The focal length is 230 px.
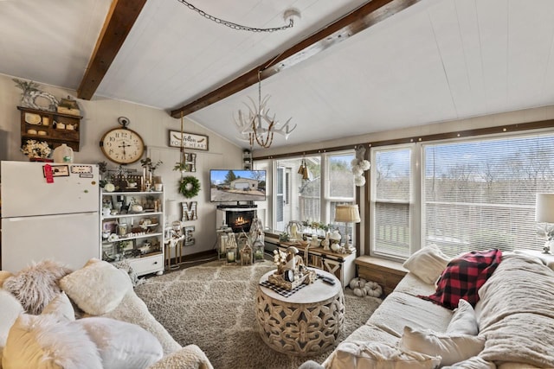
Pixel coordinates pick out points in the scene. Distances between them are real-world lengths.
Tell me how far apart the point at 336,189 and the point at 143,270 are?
3.36m

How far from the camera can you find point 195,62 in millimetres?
2484

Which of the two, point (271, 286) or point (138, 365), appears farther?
point (271, 286)

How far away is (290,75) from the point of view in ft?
8.75

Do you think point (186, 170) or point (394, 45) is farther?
point (186, 170)

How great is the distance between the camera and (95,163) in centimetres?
349

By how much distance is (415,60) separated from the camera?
2.05 metres

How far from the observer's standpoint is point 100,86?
317 centimetres

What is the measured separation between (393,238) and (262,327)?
7.33ft

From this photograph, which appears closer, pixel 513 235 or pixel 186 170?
pixel 513 235

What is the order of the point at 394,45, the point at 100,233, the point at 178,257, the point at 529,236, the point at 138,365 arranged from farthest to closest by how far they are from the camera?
the point at 178,257 > the point at 100,233 > the point at 529,236 > the point at 394,45 > the point at 138,365

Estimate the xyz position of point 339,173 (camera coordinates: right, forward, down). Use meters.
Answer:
(1.08, 3.92, -0.19)

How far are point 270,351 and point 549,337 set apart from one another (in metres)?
1.80

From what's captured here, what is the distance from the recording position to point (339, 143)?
12.5 feet

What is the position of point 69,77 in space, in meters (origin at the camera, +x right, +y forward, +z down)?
(-2.65, 2.92, -1.37)

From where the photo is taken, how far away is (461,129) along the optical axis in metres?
2.73

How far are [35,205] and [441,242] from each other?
485cm

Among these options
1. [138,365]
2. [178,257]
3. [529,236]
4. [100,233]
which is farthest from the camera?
[178,257]

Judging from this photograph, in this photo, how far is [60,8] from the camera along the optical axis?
5.67ft

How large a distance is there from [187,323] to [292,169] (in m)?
3.26

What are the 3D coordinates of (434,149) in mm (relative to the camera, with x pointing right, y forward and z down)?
(2064, 2994, -466)

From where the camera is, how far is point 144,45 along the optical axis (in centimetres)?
218

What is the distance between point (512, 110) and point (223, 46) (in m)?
3.07
